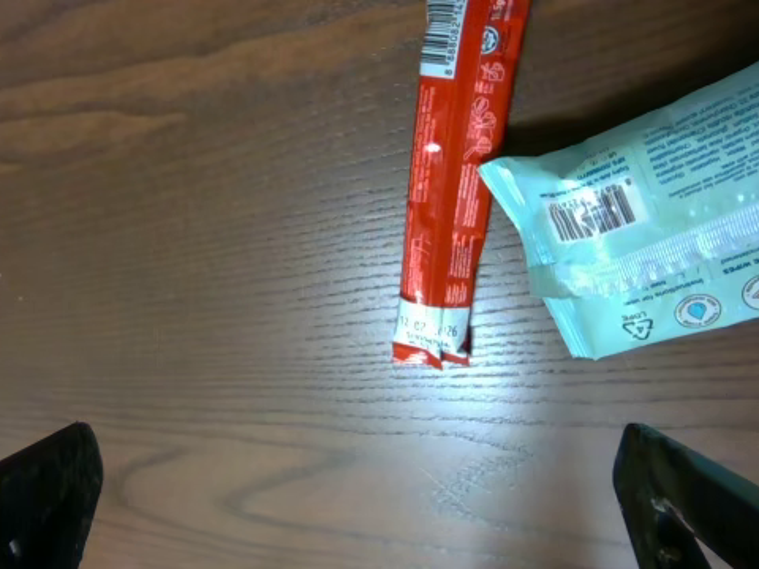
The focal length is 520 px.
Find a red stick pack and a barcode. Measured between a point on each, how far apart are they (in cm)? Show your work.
Red stick pack: at (476, 26), depth ≈ 15.4 cm
Barcode: at (600, 212), depth ≈ 15.5 cm
Difference across the image ≈ 6.8 cm
Depth difference = 15.5 − 15.4 = 0.1 cm
Total distance = √(difference across the image² + depth difference²) = √(6.8² + 0.1²) = 6.8 cm
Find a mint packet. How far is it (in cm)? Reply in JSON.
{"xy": [688, 218], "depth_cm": 14.9}
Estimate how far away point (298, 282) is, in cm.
23.0
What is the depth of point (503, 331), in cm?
21.0
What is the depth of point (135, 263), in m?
0.255
